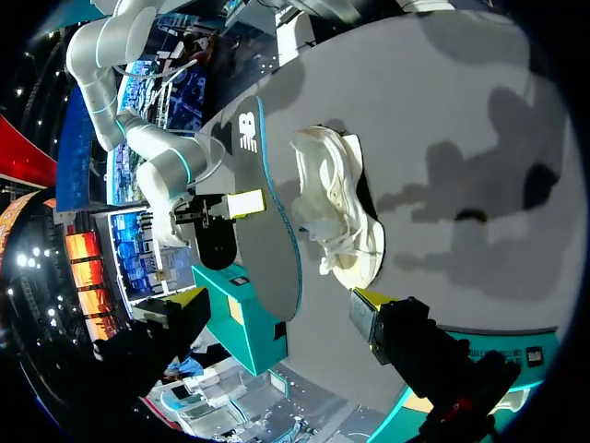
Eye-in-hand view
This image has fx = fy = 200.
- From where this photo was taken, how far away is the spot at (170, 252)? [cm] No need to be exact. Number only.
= 447
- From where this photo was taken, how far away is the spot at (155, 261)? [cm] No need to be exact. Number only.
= 476
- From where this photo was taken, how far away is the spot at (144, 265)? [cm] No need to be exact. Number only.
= 450
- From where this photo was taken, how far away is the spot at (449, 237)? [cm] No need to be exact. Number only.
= 23
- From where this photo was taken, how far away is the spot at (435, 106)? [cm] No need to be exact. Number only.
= 21
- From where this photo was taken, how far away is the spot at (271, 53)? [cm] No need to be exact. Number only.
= 143
